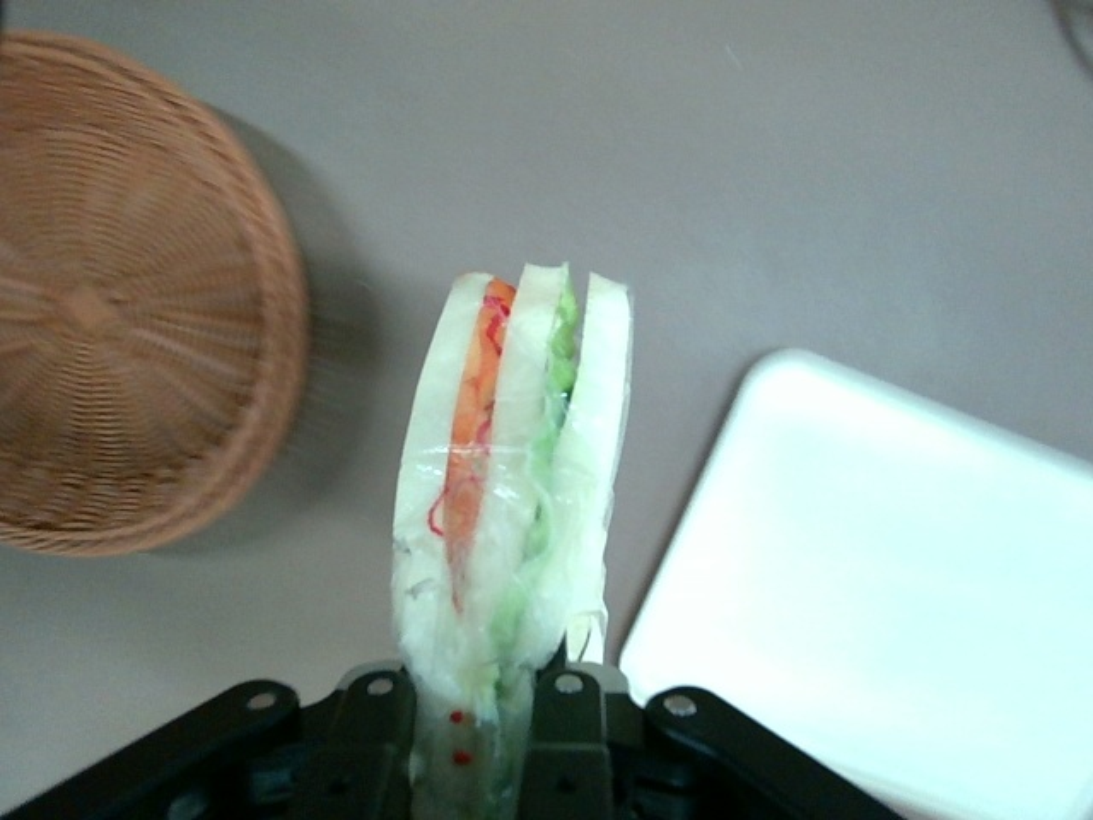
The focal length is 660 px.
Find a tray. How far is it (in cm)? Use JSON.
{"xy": [887, 562], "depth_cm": 44.6}
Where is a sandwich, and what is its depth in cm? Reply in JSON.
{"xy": [508, 497], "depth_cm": 12.6}
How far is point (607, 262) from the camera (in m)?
0.412
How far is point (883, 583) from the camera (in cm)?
44.8
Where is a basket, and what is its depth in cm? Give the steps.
Position in the image: (118, 308)
Opposite edges: (154, 74), (154, 545)
Size in the image = 545 − 74 = 471 px
Real size ≈ 26.2 cm
Depth = focal length × real size ÷ size in the image = 660 × 26.2 ÷ 471 = 36.7 cm
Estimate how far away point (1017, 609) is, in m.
0.451
